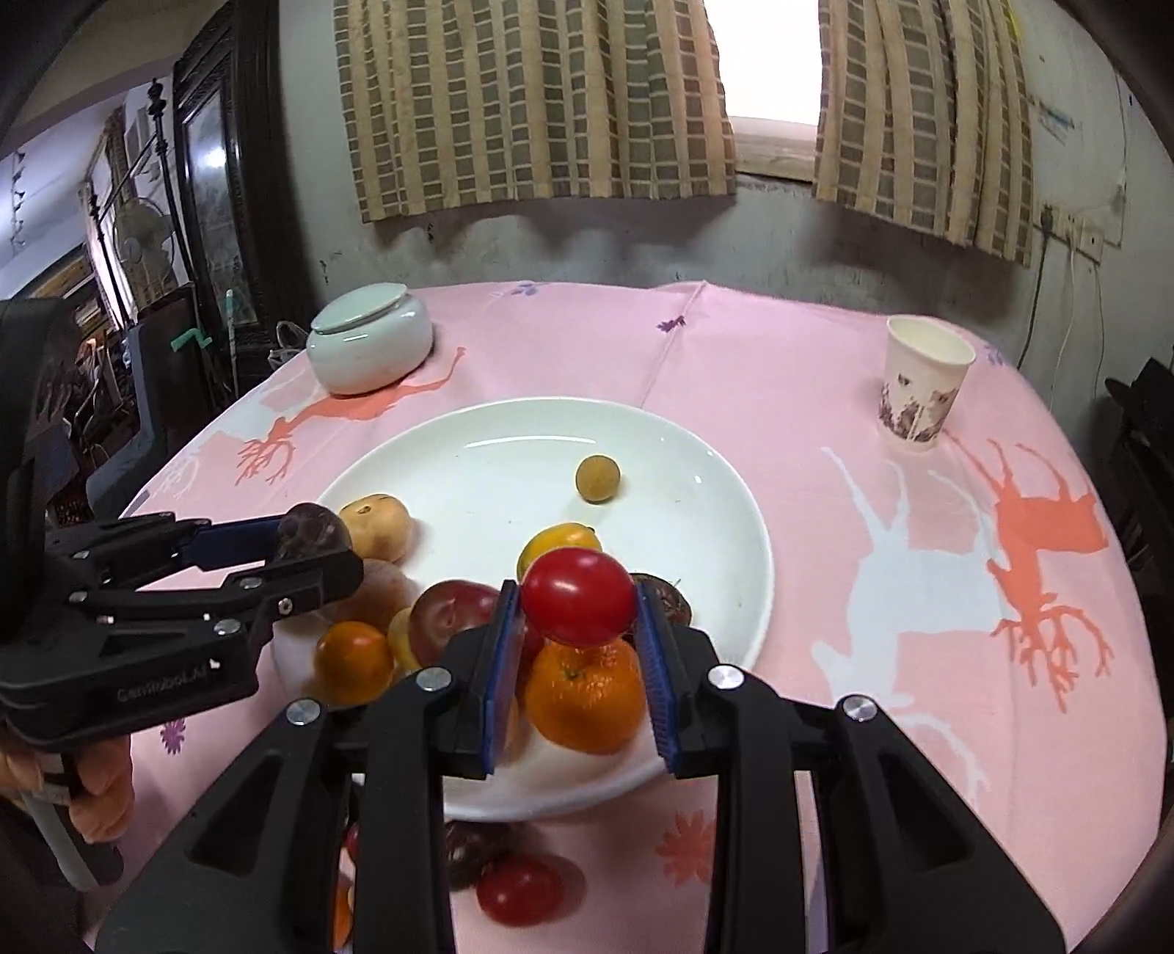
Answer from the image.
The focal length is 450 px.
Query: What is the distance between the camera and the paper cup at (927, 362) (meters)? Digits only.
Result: 0.222
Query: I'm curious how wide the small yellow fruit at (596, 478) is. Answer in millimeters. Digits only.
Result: 26
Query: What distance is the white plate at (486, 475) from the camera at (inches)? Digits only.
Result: 11.5
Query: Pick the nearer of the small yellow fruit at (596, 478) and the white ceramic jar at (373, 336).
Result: small yellow fruit
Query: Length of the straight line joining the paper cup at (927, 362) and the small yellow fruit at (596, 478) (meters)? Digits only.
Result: 0.230
